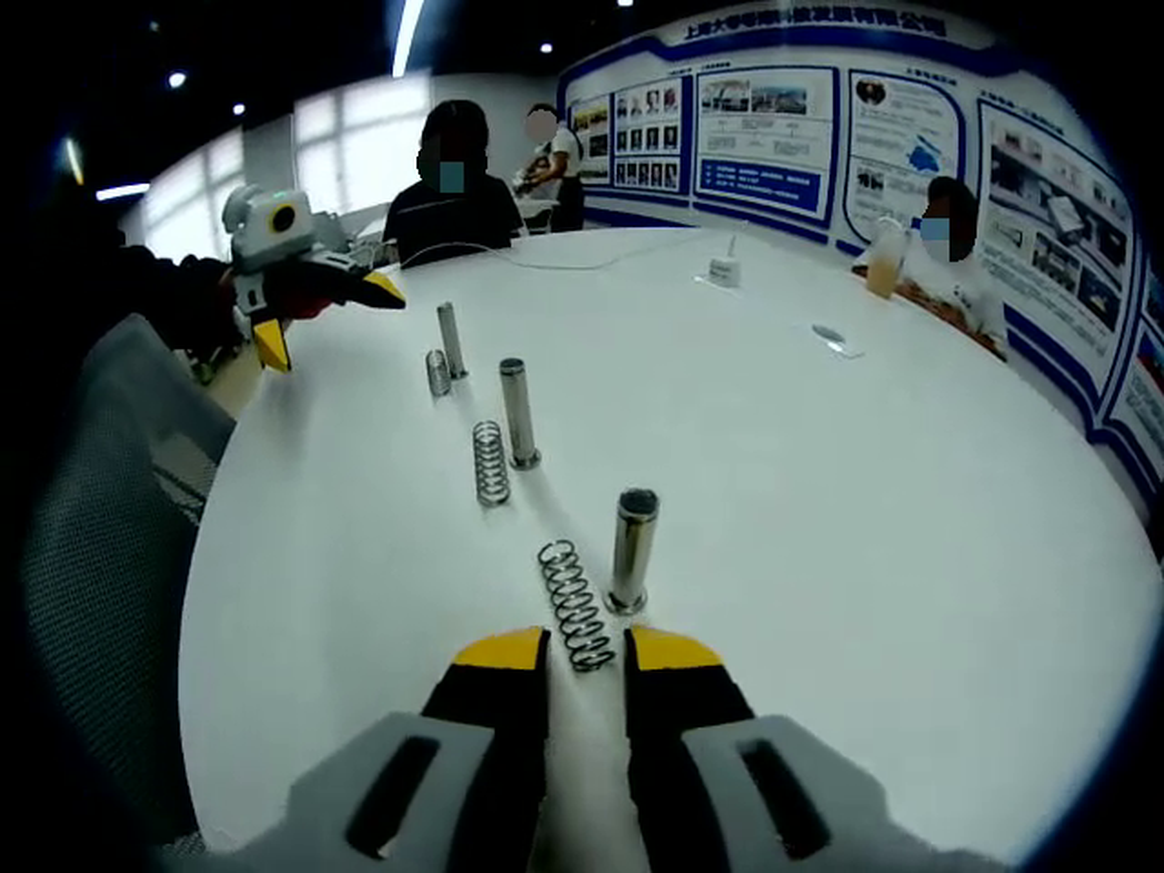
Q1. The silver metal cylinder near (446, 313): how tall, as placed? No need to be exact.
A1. It stands 5cm high.

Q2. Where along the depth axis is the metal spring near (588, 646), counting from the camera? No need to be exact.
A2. Its depth is about 12cm.

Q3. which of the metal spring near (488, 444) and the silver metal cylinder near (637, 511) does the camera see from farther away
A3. That's the metal spring.

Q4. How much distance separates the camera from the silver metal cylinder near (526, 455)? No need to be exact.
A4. Roughly 19cm from the viewpoint.

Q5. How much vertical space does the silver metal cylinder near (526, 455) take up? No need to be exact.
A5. It stands 6cm high.

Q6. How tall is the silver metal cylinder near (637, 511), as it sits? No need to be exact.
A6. Its top is 6cm up.

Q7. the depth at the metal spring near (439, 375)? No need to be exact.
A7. 26cm from the camera.

